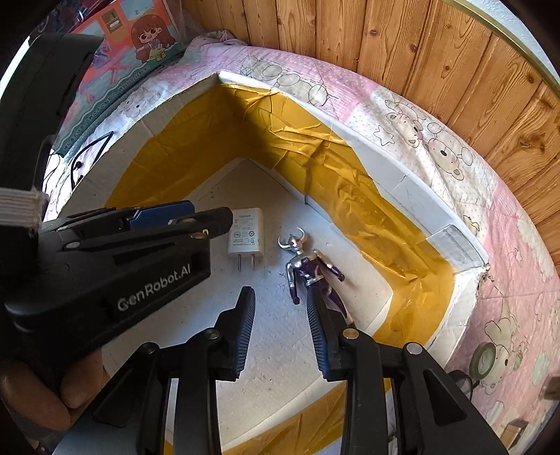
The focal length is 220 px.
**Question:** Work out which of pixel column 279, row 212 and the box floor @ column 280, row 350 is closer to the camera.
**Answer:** The box floor @ column 280, row 350.

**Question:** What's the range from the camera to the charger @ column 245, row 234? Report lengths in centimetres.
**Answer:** 18.8 cm.

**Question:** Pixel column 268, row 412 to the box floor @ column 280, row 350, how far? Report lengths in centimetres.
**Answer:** 6.9 cm.

